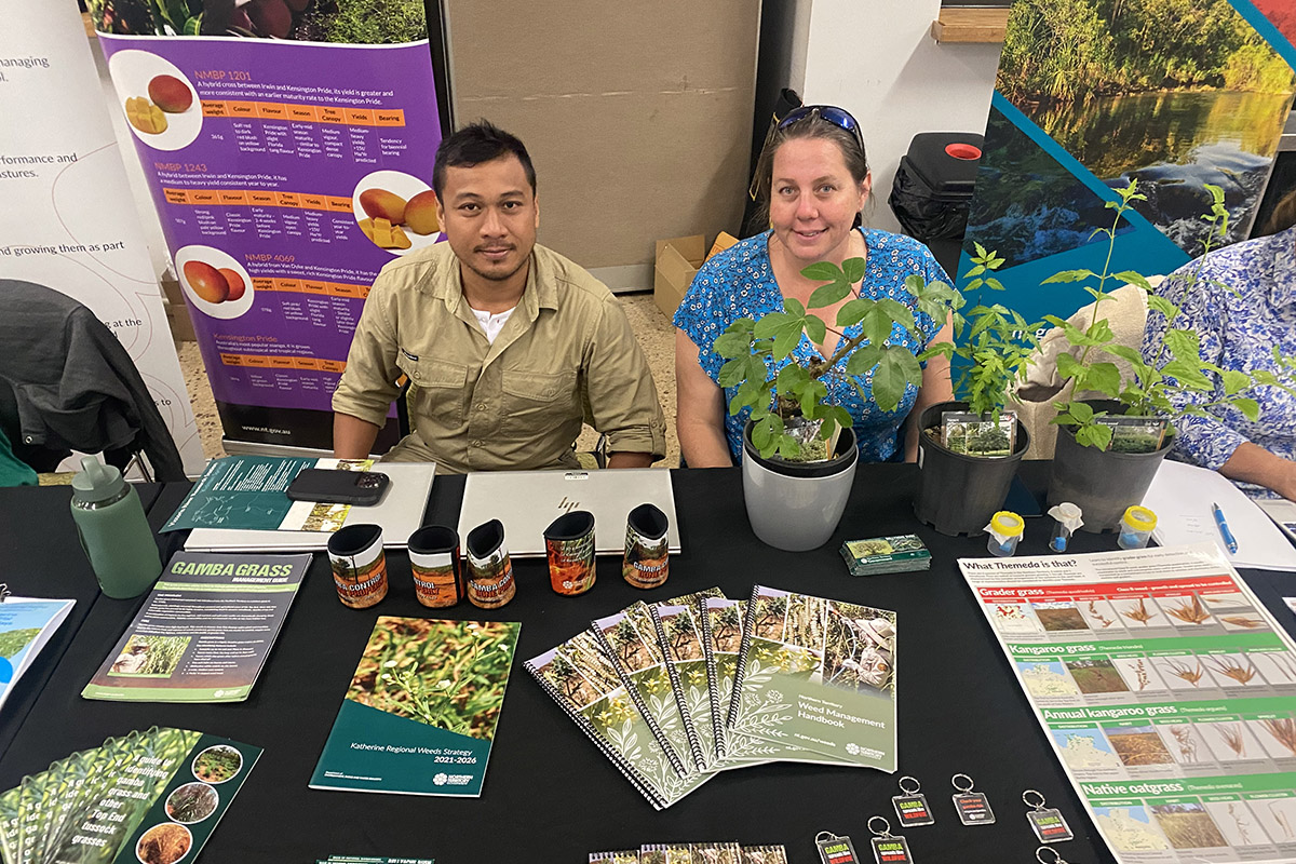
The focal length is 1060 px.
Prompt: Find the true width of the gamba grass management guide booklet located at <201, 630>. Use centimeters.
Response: ~19 centimeters

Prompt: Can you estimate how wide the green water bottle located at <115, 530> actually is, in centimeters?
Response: ~9 centimeters

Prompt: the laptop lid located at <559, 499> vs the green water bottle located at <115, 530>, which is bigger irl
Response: the laptop lid

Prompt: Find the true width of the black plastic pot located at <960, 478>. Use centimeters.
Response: ~19 centimeters

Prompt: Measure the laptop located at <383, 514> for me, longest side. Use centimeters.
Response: ~37 centimeters

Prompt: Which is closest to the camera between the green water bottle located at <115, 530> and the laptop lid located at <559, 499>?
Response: the green water bottle

